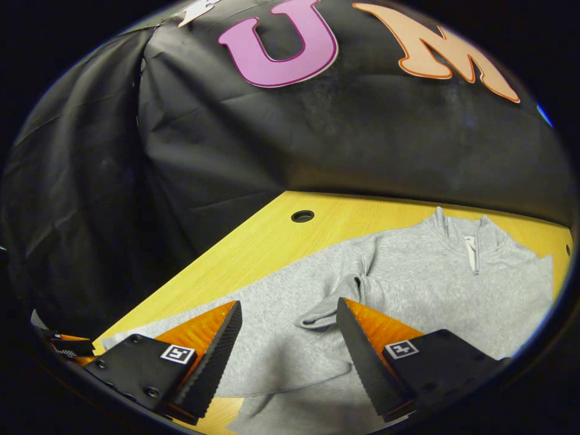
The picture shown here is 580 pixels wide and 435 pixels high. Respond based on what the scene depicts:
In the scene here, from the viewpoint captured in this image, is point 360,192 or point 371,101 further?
point 360,192

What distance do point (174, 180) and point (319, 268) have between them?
621mm

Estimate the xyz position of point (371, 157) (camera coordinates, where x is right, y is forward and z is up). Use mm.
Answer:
(175, 373, 145)

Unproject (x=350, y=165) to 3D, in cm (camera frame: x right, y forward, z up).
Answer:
(13.7, 41.0, 13.3)

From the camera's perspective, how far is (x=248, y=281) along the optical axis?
28.7 centimetres

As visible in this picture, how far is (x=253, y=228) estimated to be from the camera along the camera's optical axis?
0.437 meters

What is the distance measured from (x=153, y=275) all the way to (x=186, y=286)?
22.26 inches

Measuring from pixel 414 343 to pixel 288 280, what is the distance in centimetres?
21.8

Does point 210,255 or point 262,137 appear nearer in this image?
point 210,255

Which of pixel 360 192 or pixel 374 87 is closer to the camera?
pixel 374 87

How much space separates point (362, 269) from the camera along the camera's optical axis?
0.805ft

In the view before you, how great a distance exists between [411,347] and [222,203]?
64.8 cm

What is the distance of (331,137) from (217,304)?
0.421m

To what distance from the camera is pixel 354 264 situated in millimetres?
255

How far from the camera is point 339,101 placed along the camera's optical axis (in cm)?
33.1

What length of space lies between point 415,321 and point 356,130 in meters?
0.390

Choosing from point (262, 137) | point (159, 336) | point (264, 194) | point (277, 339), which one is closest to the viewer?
point (159, 336)

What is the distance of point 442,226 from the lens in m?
0.266

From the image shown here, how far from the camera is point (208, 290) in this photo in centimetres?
28.2

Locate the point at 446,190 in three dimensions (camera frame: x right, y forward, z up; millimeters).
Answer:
(340, 316, 71)

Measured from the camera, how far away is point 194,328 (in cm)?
8.8

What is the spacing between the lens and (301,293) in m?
0.239

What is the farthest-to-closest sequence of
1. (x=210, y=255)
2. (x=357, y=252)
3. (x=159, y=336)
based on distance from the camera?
(x=210, y=255), (x=357, y=252), (x=159, y=336)
